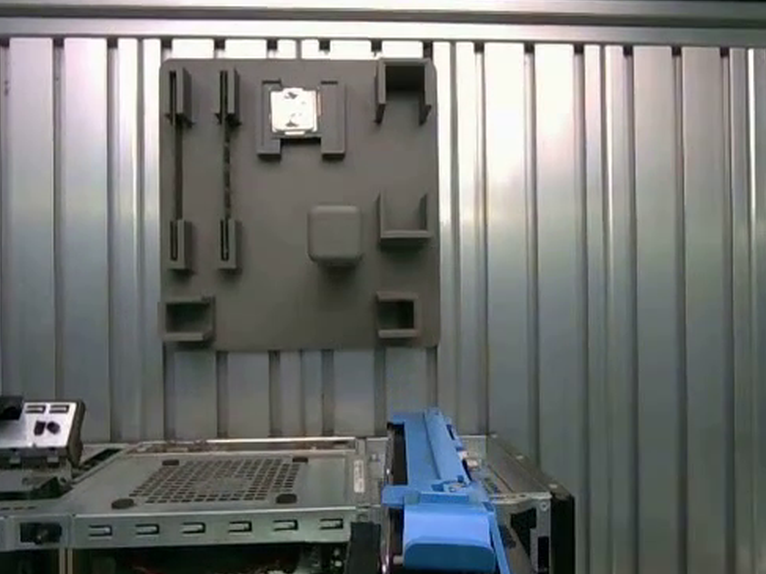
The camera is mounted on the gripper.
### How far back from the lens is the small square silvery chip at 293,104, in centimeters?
Somewhere near 45 cm.

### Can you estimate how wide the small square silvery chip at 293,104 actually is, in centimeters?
3 cm wide.

